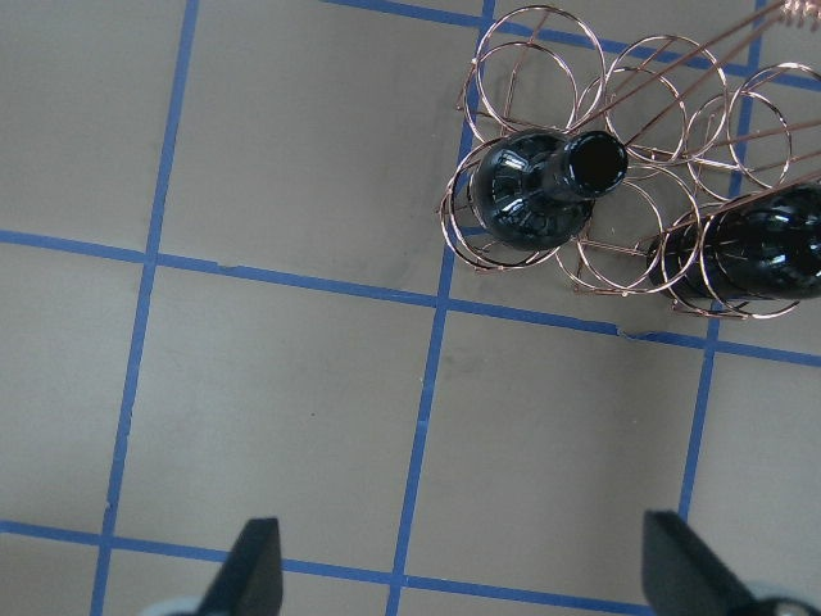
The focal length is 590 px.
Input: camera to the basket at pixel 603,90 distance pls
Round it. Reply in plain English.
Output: From where the picture was taken, the basket at pixel 603,90 is about 0.47 m away.
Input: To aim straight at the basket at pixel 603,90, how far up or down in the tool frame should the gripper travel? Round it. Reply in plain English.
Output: In the end effector frame, the vertical misalignment between the approach axis and the basket at pixel 603,90 is 0.20 m up.
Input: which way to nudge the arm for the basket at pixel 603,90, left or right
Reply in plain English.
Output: Relative to my fingers, the basket at pixel 603,90 is on my right.
